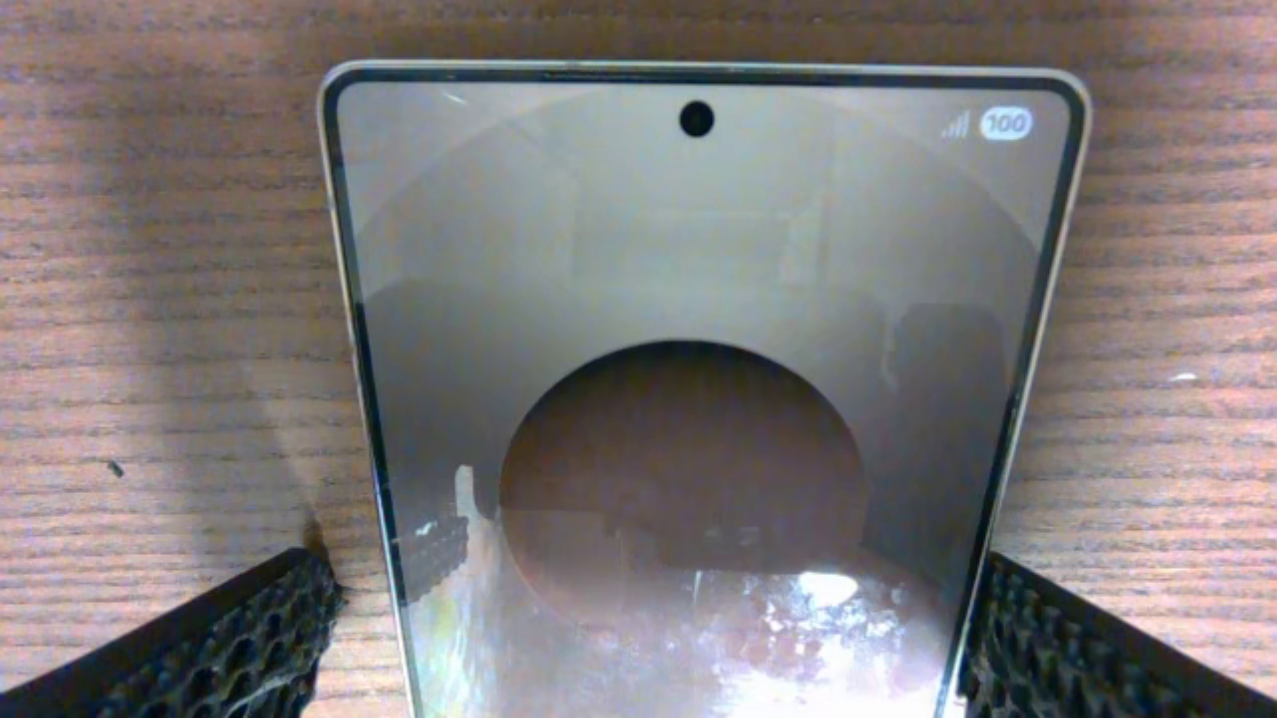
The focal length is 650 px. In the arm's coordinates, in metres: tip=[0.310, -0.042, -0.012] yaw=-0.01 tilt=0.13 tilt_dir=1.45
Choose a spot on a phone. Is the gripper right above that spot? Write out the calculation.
Phone: at (699, 266)
Going straight down, the gripper lands at: (636, 589)
Offset right in the picture ≈ 0.006 m
Offset up in the picture ≈ 0.050 m
Picture right, in the arm's axes = (cos(yaw), sin(yaw)) = (cos(-0.01), sin(-0.01)) = (1.000, -0.010)
Picture up, in the arm's axes = (-sin(yaw), cos(yaw)) = (0.010, 1.000)
Move = offset right * picture right + offset up * picture up = 0.006 * (1.000, -0.010) + 0.050 * (0.010, 1.000) = (0.007, 0.050) m
Target = tip + move = (0.310, -0.042) + (0.007, 0.050) = (0.317, 0.008) m
Distance to move = sqrt(0.007^2 + 0.050^2) = 0.050 m
Lined up (within 0.02 m)? 0.050 >= 0.02, so no
